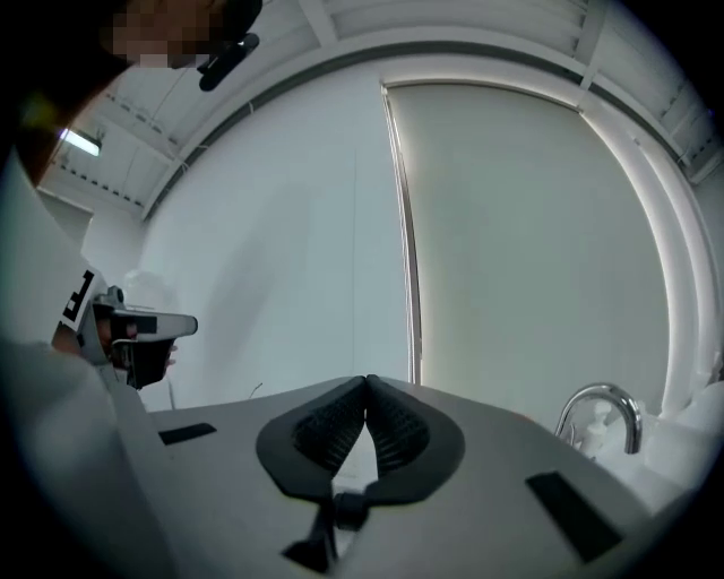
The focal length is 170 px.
Does pixel (320, 319) lie farther from the camera than pixel (431, 329)?
Answer:
no
What's the distance to pixel (242, 343) from the camera position?
Answer:
39.2 centimetres
Which is more close to camera, pixel (291, 260) or pixel (387, 335)?
Answer:
pixel (387, 335)
What is the true 3D distance from pixel (387, 335) to pixel (273, 299)?
Answer:
28.0 centimetres
distance from pixel (492, 319) to pixel (431, 329)?
Answer:
15.9 centimetres
